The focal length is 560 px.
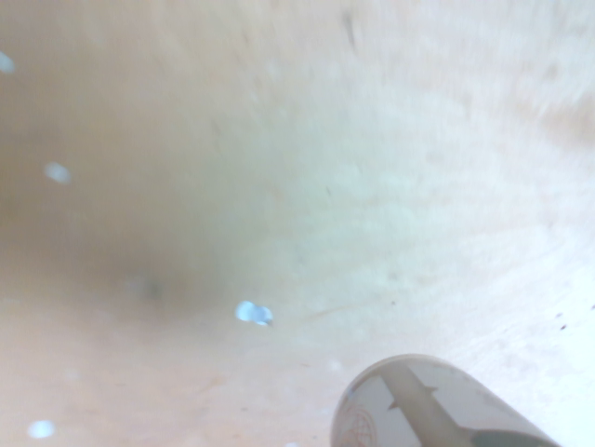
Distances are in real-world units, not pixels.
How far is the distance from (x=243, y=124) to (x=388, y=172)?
6.4 cm

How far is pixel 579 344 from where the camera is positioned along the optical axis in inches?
10.54

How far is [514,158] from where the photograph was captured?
0.24 m

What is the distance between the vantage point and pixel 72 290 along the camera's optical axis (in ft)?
0.74

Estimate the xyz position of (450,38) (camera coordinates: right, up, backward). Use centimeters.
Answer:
(6.3, 7.6, -23.2)

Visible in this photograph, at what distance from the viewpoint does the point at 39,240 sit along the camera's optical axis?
224mm

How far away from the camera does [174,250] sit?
0.759 feet

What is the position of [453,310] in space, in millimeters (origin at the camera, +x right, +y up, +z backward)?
(70, -38, -254)

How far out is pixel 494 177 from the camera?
24.6cm

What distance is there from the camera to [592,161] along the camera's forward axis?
248mm

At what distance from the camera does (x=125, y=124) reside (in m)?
0.22

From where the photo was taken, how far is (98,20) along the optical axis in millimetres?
216

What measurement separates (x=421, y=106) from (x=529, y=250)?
0.270 ft

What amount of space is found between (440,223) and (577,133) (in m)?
0.07

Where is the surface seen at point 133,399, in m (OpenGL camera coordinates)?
(-0.068, -0.072, -0.234)

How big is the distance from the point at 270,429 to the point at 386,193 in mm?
115

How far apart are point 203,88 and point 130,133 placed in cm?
3.4

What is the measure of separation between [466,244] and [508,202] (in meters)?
0.03
